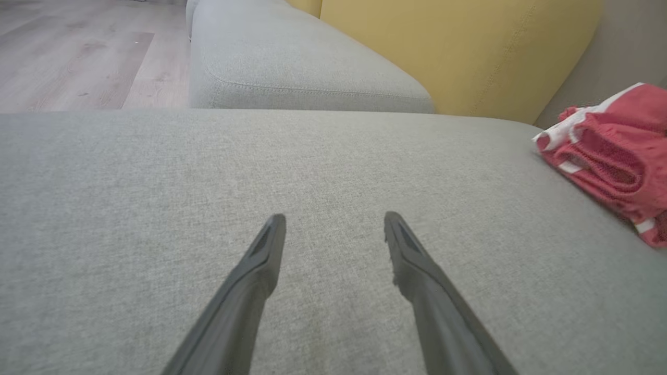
Q: is the yellow backrest located at 469,47 further away than 460 mm from cam
(yes/no)
A: Yes.
Q: I want to know how far the garment located at 609,155 is from the camera. (Unit: mm)
A: 270
Q: Of the spot at 589,64 and the spot at 54,200, which lies nearer to the camera?
A: spot at 54,200
Q: From this vantage point, how far off is the spot at 596,224 (mm)?
A: 251
Q: Give me the depth of the spot at 166,203. (Unit: mm)
A: 155
